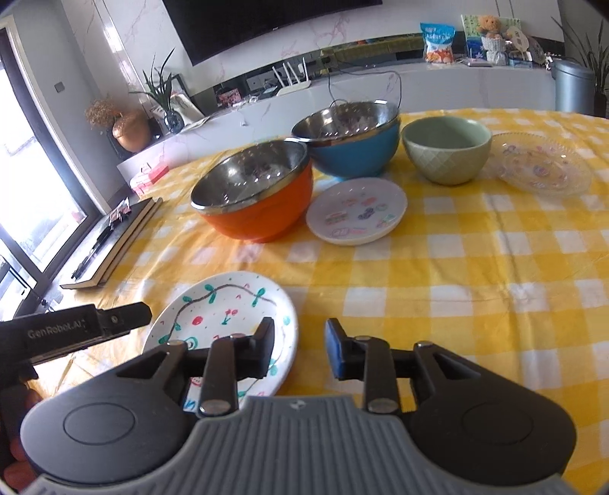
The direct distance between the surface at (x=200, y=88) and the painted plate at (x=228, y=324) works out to 192.6 cm.
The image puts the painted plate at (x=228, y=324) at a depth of 21.5 cm.
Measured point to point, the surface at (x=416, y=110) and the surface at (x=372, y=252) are 132.3 cm apart.
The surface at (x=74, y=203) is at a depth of 189.2 cm.
